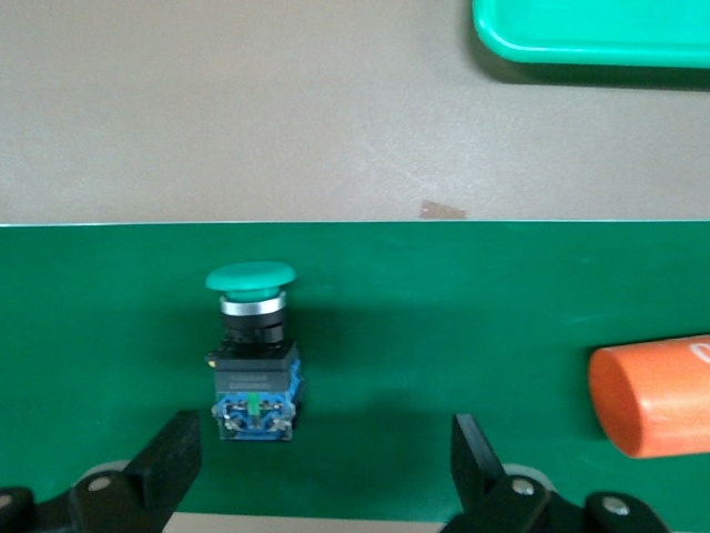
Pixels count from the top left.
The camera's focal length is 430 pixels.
Is the spot at pixel (173, 330) less than 30 centimeters away from where the picture was taken? Return a boolean. True
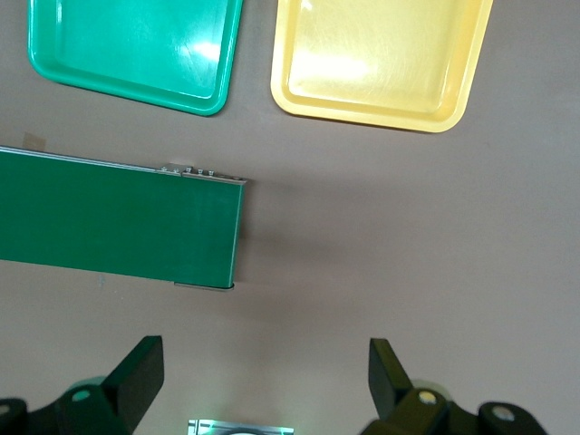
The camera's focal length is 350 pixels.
Is the spot at pixel (272, 24) less than 100 centimeters away from where the picture was taken? Return a boolean. True
